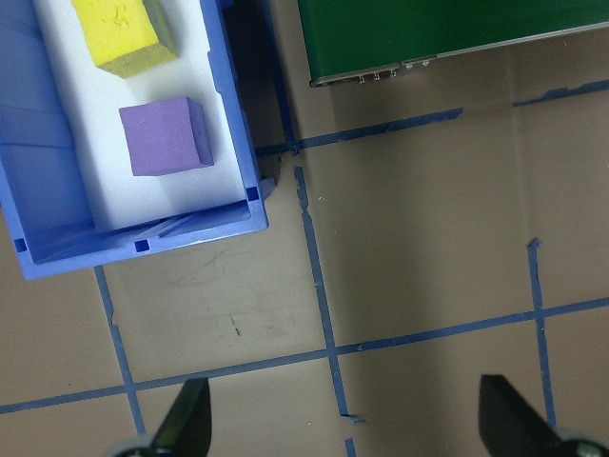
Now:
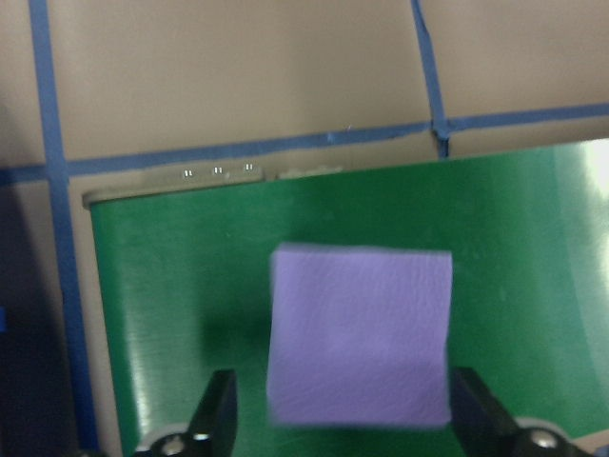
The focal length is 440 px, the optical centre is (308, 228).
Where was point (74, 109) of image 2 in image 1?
out of view
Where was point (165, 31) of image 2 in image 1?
out of view
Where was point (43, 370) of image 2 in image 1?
[246, 21]
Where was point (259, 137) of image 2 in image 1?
out of view
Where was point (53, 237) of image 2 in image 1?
out of view
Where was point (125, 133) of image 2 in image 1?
out of view
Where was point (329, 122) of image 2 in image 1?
out of view
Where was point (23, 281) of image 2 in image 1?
out of view
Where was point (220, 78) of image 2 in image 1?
out of view
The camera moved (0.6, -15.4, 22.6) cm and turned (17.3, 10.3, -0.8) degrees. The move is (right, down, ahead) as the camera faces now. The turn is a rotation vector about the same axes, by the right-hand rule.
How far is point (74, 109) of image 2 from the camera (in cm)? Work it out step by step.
Match in image 1: out of view, so can't triangulate
Depth ≈ 27.3 cm
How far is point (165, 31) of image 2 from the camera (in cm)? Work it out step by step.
Match in image 1: out of view, so can't triangulate
Depth ≈ 28.7 cm
